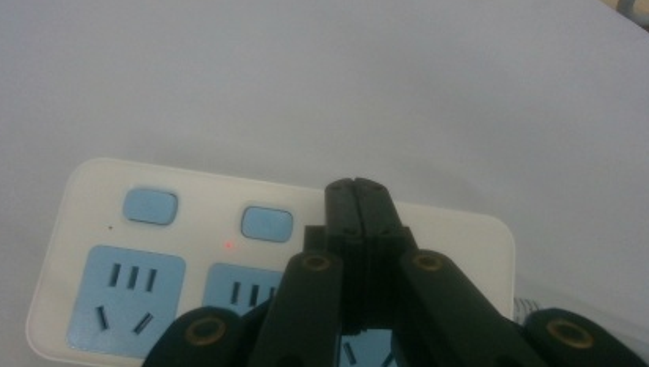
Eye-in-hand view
**how far away is the spot at <515, 311> from the camera in this shot**
0.132 m.

**how far away is the spot at <358, 101> from the camera in this shot**
0.168 m.

**how far away is the spot at <16, 172> from the camera in this shot**
0.151 m.

**how far away is the spot at <331, 240> from the camera in this shot**
0.079 m.

**how far away is the spot at <596, 136> from the camera in this shot**
0.172 m.

**how far away is the spot at <320, 156> from the camera in this shot**
0.161 m.

